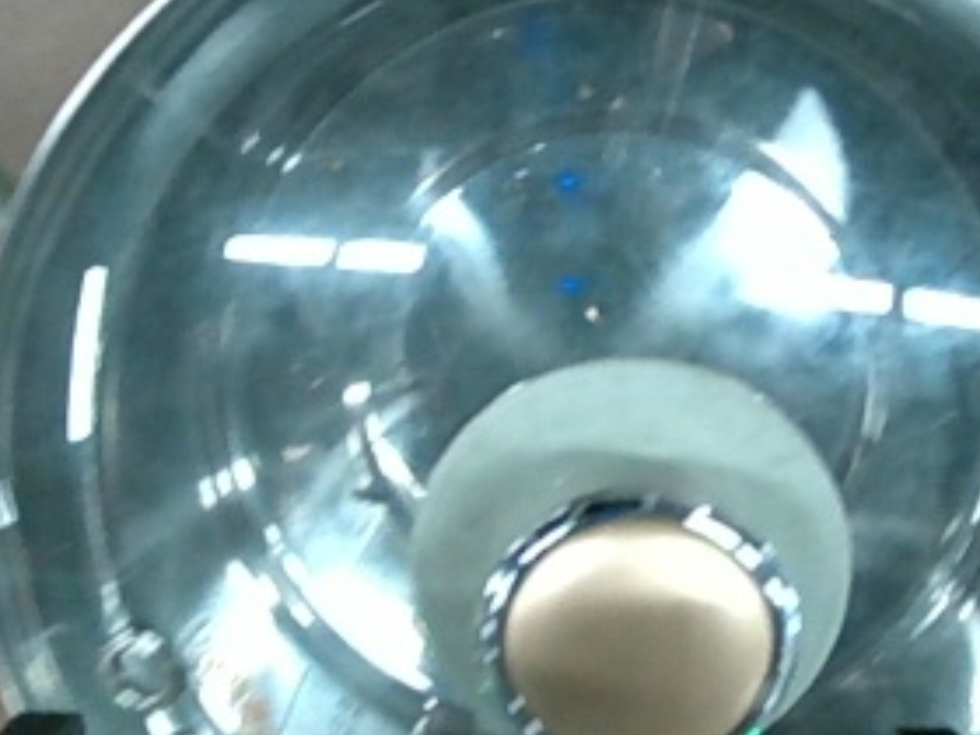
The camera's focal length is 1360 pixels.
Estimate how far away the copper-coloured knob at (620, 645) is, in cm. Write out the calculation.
Physical size ≈ 3.7 cm
Edge pixels: (502, 645), (775, 645)
Apparent size = 775 - 502 = 273 px
Depth = focal length × physical size / apparent size = 1360 × 3.7 / 273 = 18.4 cm
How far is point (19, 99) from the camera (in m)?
0.37
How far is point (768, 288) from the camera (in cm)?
32.5
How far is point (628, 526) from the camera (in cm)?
18.4
